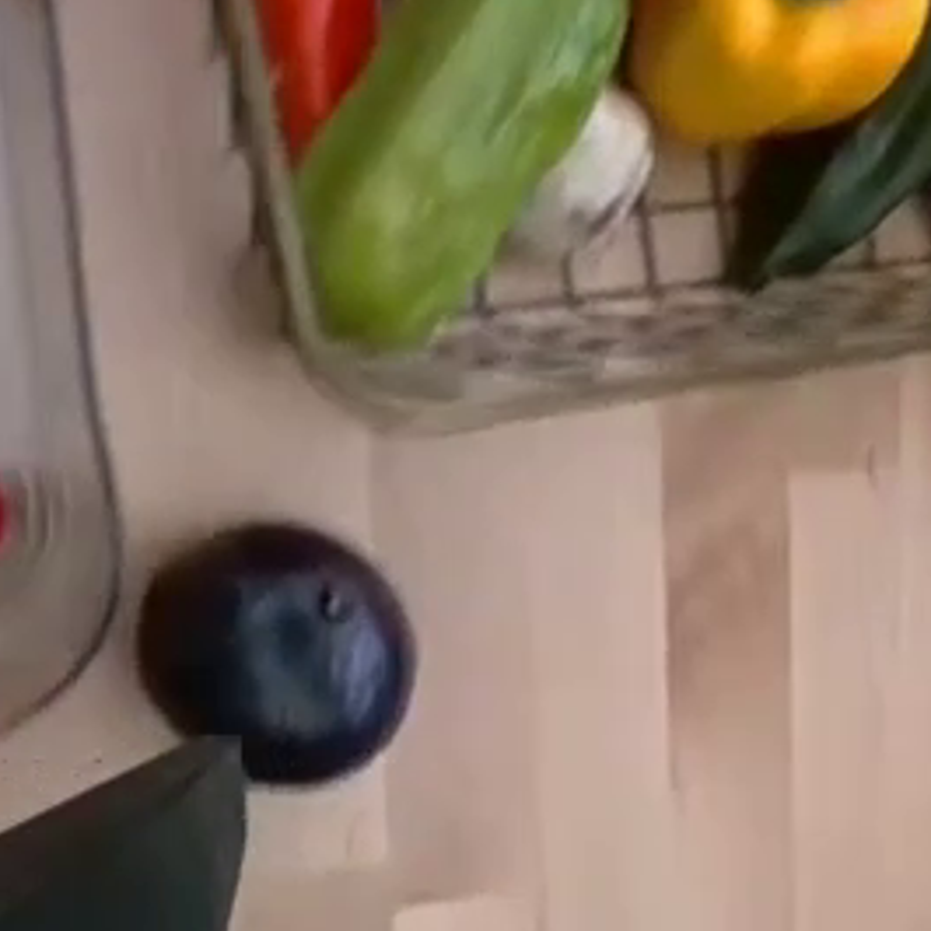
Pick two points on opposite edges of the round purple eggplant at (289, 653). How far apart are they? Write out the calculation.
Actual size ≈ 6.7 cm
Edges: (162, 571), (400, 725)
Size in the image = sqrt((400 - 162)^2 + (725 - 571)^2) = 283 px
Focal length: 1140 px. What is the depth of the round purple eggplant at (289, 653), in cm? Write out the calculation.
Depth = focal length * actual size / size in the image = 1140 * 6.7 / 283 = 27.0 cm
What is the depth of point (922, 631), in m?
0.40
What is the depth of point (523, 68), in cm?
24.9
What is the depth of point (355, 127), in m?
0.25
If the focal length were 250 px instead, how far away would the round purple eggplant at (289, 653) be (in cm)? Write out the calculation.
Depth = focal length * actual size / size in the image = 250 * 6.7 / 283 = 5.9 cm
